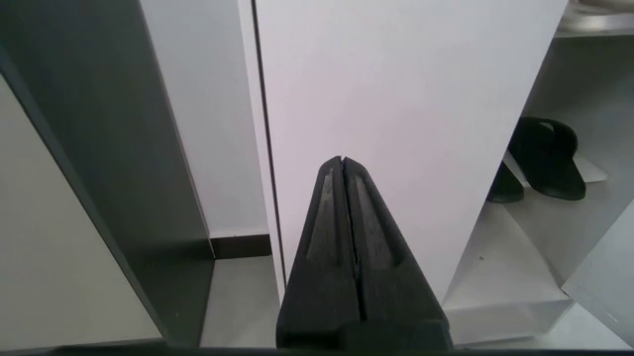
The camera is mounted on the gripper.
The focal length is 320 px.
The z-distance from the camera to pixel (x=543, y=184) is 17.0 inches.
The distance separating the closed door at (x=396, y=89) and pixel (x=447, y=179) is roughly 5.0 inches.
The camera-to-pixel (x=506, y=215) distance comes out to 26.2 inches.
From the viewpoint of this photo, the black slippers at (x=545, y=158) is 18.4 inches away.
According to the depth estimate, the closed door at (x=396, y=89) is 10.7 inches from the camera.
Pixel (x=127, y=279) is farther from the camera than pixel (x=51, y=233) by 2.4 inches.
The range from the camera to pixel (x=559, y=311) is 22.3 inches.
